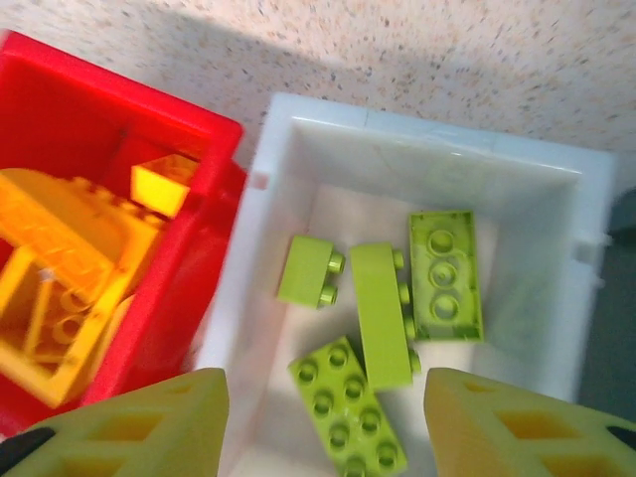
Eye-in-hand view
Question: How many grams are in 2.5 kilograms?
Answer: There are 2,500 grams in 2.5 kilograms.

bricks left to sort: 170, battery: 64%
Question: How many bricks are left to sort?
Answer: There are 170 bricks left to sort.

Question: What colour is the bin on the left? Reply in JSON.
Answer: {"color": "red"}

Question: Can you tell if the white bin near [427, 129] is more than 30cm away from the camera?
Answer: No

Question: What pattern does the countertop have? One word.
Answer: Speckled

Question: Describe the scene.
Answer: A white bin holding four lime green toy bricks sits on a speckled surface, with a red bin of orange and yellow bricks to its left. Two yellow-green gripper fingers reach in from the bottom of the view.

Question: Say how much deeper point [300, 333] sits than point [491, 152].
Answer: About 7.4cm

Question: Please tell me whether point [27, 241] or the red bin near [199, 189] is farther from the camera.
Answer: Point [27, 241]

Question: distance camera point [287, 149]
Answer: About 14.4cm

